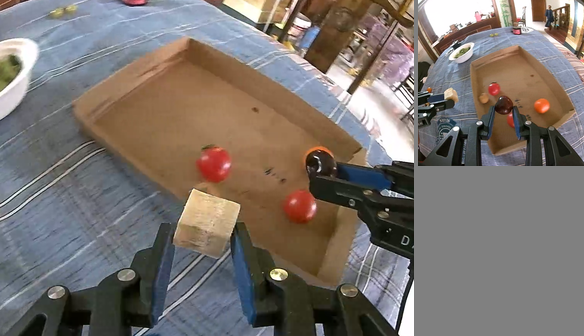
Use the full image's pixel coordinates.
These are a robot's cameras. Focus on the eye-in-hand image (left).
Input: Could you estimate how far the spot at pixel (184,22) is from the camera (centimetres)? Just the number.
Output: 40.7
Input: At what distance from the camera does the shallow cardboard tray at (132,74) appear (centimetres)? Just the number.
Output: 25.9
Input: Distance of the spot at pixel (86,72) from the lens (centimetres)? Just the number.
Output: 27.8
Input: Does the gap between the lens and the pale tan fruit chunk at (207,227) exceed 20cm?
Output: Nope
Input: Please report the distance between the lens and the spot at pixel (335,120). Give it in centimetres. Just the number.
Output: 33.8
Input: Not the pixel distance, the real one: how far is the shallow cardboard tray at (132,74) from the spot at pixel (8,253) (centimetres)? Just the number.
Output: 23.5
